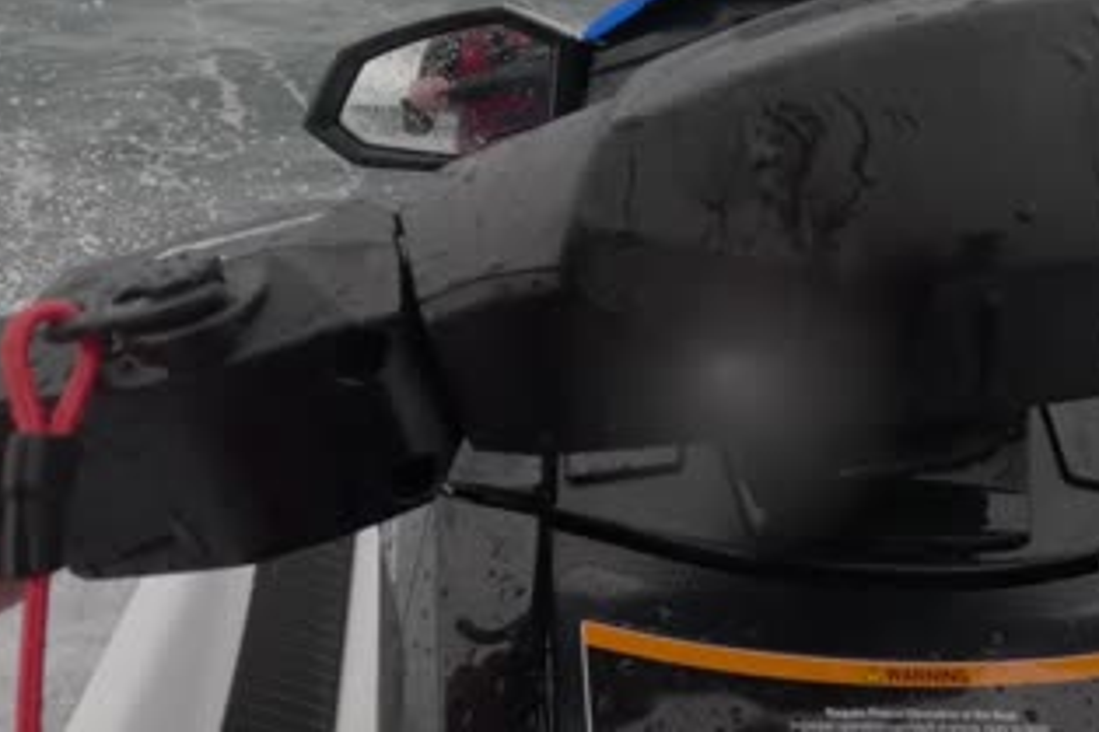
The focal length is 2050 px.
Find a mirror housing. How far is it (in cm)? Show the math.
Position in the image: (439, 99)
Endpoints: (306, 124), (589, 54)
Apparent size = sqrt((589 - 306)^2 + (124 - 54)^2) = 292 px
Physical size ≈ 19.0 cm
Depth = focal length * physical size / apparent size = 2050 * 19.0 / 292 = 133.4 cm
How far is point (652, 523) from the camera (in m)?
0.991
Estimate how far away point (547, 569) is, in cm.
98.3
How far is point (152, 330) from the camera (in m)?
0.758
